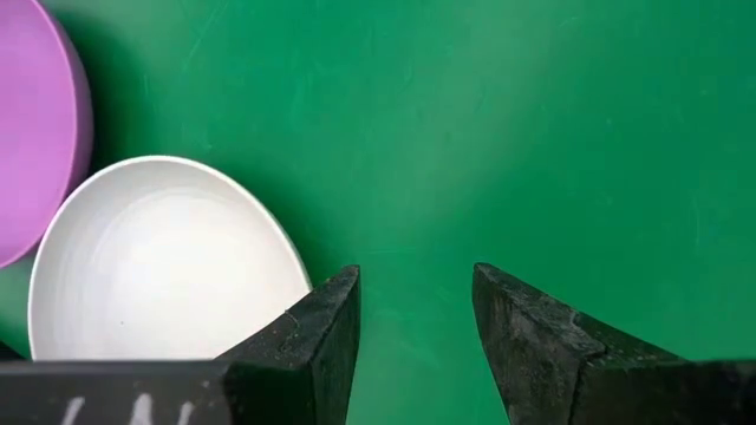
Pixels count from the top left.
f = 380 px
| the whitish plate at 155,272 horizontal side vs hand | Left. |
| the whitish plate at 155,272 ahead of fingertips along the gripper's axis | 4.3 inches. |
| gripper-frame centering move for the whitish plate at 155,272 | 5.8 inches left, 2.2 inches down. |
